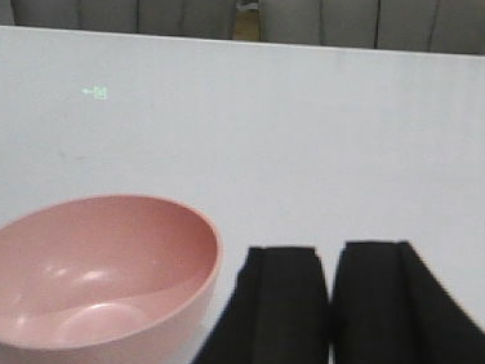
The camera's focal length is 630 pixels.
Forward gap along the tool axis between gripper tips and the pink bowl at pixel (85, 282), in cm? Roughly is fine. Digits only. 23
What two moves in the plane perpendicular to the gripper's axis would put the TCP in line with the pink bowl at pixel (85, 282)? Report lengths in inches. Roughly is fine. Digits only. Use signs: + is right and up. (-6, -6)
